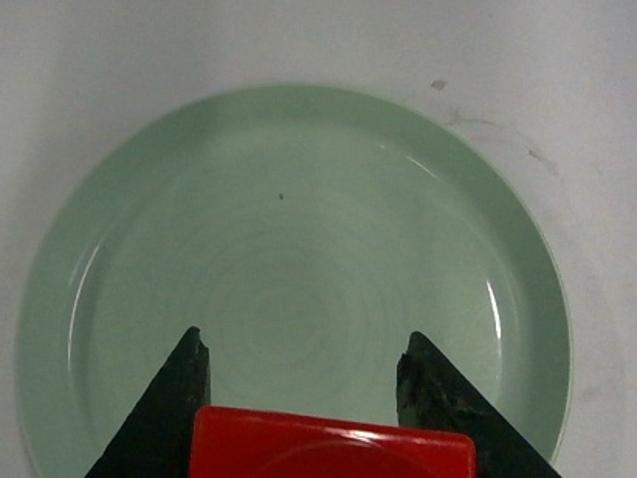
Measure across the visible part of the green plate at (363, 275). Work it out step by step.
Actual size ~ 19.6 cm
Opposite edges: (22, 305), (550, 260)
Size in the image = sqrt((550 - 22)**2 + (305 - 260)**2) = 530 px
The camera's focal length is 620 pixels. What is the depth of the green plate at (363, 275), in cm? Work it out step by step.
Distance = focal length * actual size / size in the image = 620 * 19.6 / 530 = 22.9 cm
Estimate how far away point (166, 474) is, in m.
0.067
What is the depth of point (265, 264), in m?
0.237
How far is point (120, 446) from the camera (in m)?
0.072
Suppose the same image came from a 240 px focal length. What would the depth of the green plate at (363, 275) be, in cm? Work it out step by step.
Distance = focal length * actual size / size in the image = 240 * 19.6 / 530 = 8.9 cm
